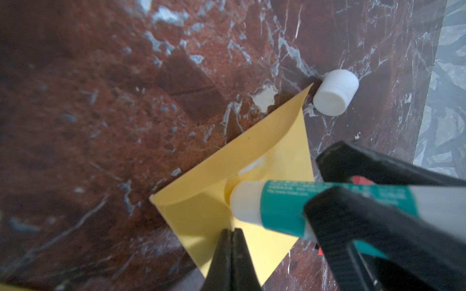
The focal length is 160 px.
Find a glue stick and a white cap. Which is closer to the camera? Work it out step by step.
Glue stick: at (284, 201), depth ≈ 7.1 cm
White cap: at (335, 95), depth ≈ 11.3 cm
Depths: 7.1 < 11.3
Answer: glue stick
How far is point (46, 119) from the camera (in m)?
0.051
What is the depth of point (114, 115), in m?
0.060
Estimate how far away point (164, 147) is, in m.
0.072
